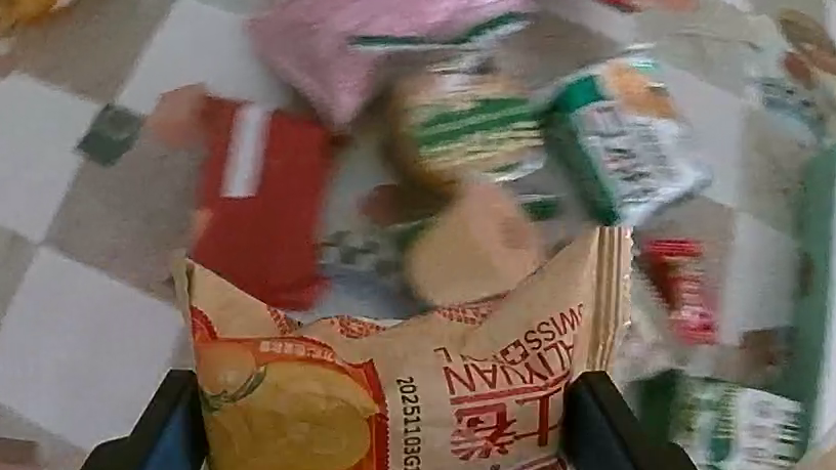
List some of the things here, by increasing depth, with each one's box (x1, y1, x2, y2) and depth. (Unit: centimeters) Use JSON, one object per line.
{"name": "dark red packet", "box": [192, 97, 333, 310], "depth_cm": 20.7}
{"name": "clear plastic snack package", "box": [387, 55, 545, 195], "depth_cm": 21.6}
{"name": "clear plastic snack package", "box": [535, 47, 712, 227], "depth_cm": 22.5}
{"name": "shiny red packet", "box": [640, 239, 717, 345], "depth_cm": 22.6}

